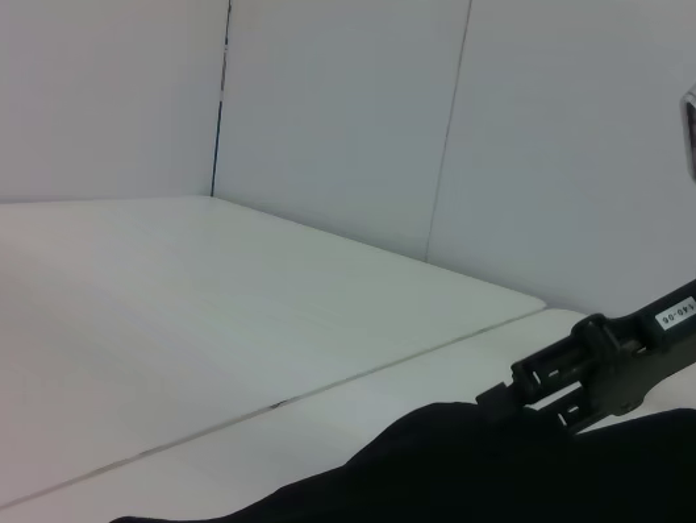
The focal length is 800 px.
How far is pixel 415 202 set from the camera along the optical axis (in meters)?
1.013

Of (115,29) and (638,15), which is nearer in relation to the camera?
(638,15)

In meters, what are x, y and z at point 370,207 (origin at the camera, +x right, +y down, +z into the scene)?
(0.029, -0.071, 1.052)

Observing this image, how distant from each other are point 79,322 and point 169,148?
1.768ft

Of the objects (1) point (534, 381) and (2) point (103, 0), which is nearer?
(1) point (534, 381)

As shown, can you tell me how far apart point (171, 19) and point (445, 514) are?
0.876 m

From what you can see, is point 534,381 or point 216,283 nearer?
point 534,381

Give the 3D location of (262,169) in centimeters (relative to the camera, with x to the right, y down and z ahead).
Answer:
(-12.2, -13.2, 114.8)

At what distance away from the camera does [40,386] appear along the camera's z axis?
512 mm

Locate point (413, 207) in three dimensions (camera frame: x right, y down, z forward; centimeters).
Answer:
(8.3, -6.8, 101.5)

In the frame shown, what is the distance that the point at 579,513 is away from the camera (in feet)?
1.229

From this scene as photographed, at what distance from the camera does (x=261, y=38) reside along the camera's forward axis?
3.667 feet

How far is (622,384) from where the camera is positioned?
430 mm

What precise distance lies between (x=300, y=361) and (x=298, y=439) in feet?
0.423

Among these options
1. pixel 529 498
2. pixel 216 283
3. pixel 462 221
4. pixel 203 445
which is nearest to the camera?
pixel 529 498

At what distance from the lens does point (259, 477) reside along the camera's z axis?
44.6 cm

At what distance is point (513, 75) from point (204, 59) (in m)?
0.449

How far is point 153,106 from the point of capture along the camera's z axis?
108.9 centimetres

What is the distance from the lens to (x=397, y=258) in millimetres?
1004

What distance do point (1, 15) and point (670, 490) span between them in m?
0.843

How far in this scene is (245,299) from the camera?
2.462 ft

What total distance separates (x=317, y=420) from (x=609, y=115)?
1.697 ft

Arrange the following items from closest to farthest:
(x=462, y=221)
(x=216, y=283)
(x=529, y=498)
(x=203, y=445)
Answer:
1. (x=529, y=498)
2. (x=203, y=445)
3. (x=216, y=283)
4. (x=462, y=221)
